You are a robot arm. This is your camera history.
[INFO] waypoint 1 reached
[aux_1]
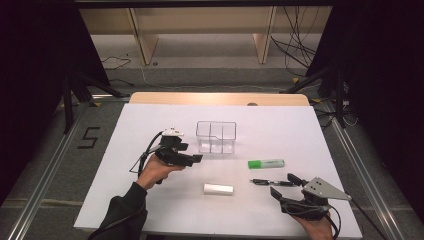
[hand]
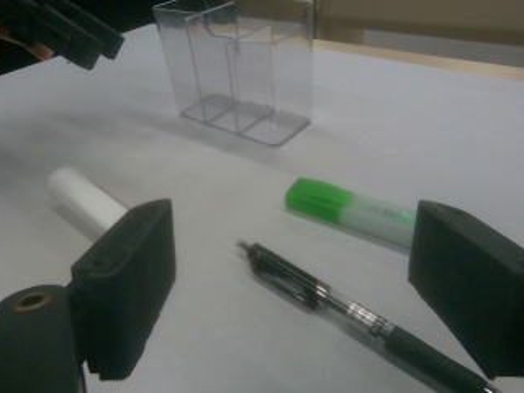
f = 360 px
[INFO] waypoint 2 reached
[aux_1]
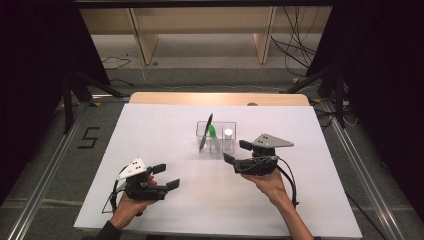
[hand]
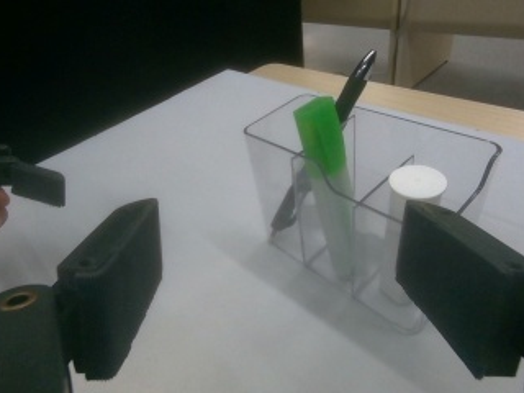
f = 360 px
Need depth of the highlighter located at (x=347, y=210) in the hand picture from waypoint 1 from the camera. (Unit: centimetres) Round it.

22 cm.

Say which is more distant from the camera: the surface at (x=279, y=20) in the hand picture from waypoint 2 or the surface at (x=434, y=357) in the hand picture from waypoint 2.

The surface at (x=279, y=20) in the hand picture from waypoint 2.

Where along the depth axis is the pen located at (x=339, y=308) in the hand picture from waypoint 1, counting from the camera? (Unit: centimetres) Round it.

17 cm.

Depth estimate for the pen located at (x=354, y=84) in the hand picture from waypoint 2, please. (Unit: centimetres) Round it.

21 cm.

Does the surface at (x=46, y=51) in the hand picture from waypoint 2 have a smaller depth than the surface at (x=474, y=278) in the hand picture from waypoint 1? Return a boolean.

False

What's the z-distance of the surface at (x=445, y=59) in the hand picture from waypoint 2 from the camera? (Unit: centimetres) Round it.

209 cm.

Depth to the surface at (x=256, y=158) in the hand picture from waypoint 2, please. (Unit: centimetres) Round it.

23 cm.

